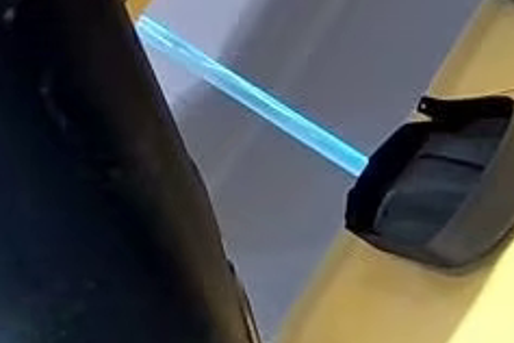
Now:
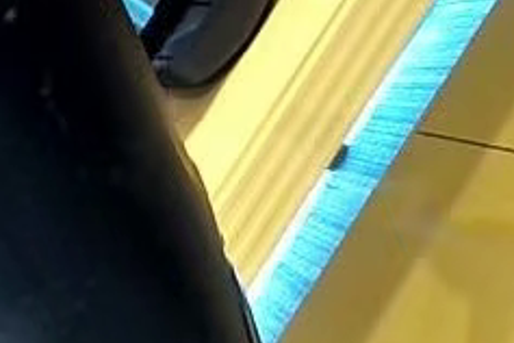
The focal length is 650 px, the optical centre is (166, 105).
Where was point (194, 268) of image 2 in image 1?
on the gripper
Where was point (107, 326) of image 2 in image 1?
on the gripper
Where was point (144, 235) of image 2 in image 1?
on the gripper
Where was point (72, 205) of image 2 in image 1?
on the gripper
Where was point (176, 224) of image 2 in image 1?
on the gripper
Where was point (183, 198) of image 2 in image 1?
on the gripper
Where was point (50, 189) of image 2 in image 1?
on the gripper
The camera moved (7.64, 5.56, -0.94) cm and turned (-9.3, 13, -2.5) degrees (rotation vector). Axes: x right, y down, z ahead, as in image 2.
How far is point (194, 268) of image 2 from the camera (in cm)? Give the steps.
Same point in image 1: it moves with the camera, so can't triangulate
Depth ≈ 7.3 cm
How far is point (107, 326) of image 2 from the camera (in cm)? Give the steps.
Same point in image 1: it moves with the camera, so can't triangulate
Depth ≈ 6.8 cm
